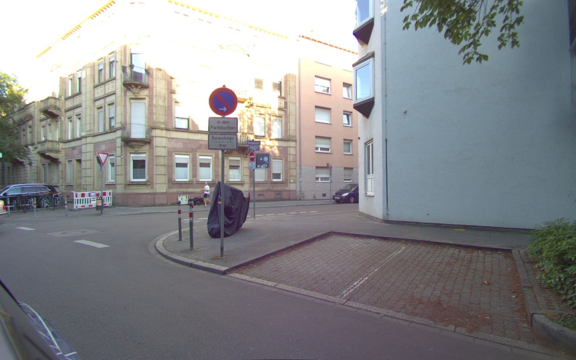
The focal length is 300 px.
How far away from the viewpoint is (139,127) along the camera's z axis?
19896 millimetres

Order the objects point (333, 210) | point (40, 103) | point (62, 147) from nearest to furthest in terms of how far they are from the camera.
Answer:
point (333, 210) < point (62, 147) < point (40, 103)

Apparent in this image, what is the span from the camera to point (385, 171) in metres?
10.00

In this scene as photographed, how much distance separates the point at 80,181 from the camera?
24709mm

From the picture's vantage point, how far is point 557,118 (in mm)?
7548

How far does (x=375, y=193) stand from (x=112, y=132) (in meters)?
18.5

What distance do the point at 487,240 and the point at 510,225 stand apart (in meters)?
1.69

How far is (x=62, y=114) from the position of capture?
25.7 m

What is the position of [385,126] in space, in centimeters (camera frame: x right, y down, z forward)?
(341, -171, 1001)

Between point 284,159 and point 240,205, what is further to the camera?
point 284,159

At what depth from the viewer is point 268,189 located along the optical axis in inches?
966

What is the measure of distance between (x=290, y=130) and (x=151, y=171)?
11.6 m

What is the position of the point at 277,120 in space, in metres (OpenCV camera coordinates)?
(-0.51, -4.82, 25.52)

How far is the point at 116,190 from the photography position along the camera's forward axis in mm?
20109

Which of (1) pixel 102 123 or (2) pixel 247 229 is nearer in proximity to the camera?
(2) pixel 247 229

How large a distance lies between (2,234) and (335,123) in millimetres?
24697

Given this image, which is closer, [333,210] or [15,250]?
[15,250]

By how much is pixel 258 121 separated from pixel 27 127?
82.3 feet

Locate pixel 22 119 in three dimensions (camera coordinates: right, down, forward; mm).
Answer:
(-28151, -6251, 32271)

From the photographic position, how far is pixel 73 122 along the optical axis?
24697mm

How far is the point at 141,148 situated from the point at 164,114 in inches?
105

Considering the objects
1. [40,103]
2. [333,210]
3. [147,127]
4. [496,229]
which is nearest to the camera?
[496,229]

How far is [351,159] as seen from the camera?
29.6 metres
